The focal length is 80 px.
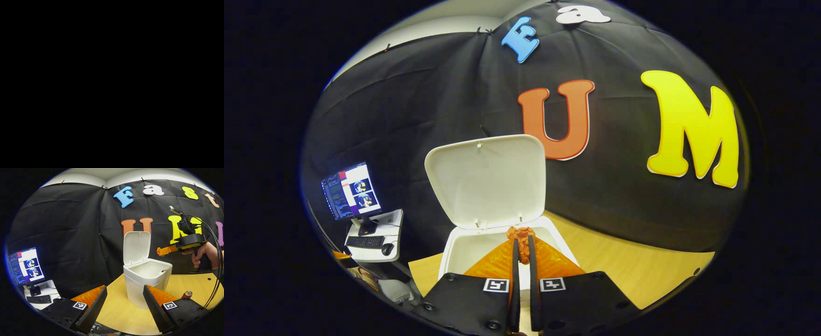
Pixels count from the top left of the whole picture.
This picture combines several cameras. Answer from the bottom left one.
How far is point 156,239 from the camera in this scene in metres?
0.598

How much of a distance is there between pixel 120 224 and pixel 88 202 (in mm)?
511

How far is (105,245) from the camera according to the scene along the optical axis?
0.897 metres

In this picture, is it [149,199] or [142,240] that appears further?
[149,199]

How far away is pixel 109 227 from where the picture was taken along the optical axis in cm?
82.0

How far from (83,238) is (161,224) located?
777mm

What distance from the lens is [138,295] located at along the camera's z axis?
0.309m

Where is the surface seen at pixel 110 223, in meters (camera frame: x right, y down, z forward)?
(-0.028, -0.357, 0.810)

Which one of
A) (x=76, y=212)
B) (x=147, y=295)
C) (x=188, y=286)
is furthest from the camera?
(x=76, y=212)

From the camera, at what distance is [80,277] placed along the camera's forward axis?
2.710 feet

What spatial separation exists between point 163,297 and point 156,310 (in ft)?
0.096

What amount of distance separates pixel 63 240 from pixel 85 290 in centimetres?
71.2

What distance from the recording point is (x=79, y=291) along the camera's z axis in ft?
2.692

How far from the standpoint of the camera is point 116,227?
31.16 inches

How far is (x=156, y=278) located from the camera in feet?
0.756

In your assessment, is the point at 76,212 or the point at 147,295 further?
the point at 76,212

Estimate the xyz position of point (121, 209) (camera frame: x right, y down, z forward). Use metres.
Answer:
(0.085, -0.526, 0.742)
